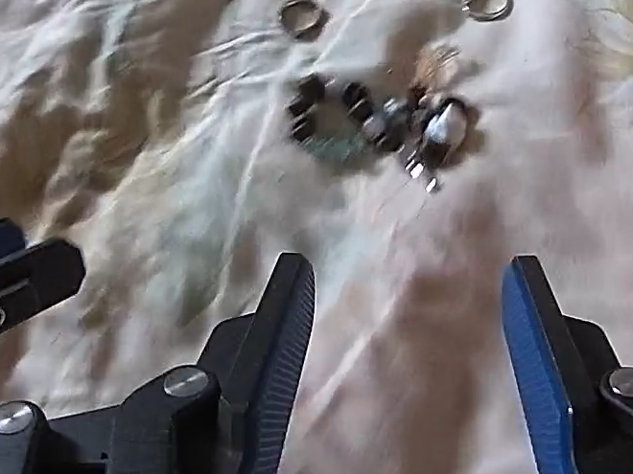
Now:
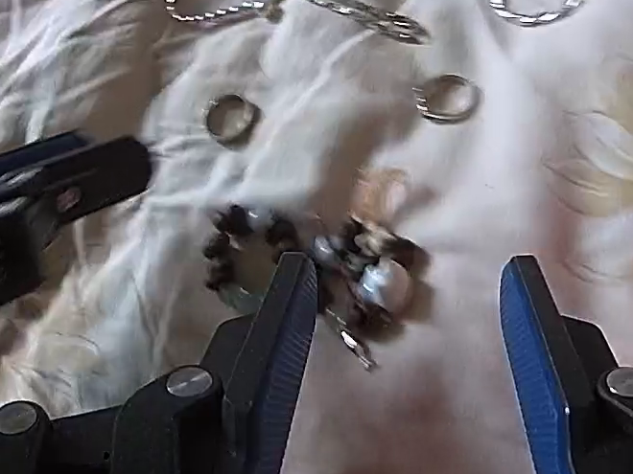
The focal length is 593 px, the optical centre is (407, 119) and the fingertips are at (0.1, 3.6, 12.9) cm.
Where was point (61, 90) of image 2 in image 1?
out of view
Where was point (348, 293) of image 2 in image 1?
[416, 136]
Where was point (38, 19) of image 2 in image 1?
out of view
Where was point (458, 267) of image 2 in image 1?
[505, 116]
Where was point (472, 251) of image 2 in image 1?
[515, 103]
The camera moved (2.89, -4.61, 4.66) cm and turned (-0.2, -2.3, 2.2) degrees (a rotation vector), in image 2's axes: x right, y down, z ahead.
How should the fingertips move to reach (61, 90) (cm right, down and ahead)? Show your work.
Same point in image 1: out of view, so can't triangulate
Depth by eye ~ 23.2 cm
Right of the camera ~ -15.4 cm
Down from the camera ~ -1.3 cm
From the fingertips = (right, down, depth) - fingertips = (-15.4, -1.3, 23.2) - (0.1, 3.6, 12.9) = (-15.5, -4.9, 10.3) cm
Between the fingers? no
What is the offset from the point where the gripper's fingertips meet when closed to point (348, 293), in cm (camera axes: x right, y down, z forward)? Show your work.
Same point in image 1: (416, 136)
Lens distortion: small
With the camera's turn undone = (416, 136) rotated by (0.2, 2.3, -2.2) degrees = (440, 133)
Shift in y = 133 - 293 = -160 px
Pixels from centre = 133 - 119 = 14 px
Depth = (focal length * move down - pixels from centre * move ahead) / shift = (593 * (-4.61) - 14 * 4.66) / (-160) = (-2733.73 - 65.24) / (-160) = -2798.97 / (-160) = 17.5 cm
Right of the camera ~ -1.8 cm
Down from the camera ~ 5.3 cm
From the fingertips = (right, down, depth) - fingertips = (-1.8, 5.3, 17.5) - (0.1, 3.6, 12.9) = (-1.9, 1.7, 4.6) cm
Between the fingers? no
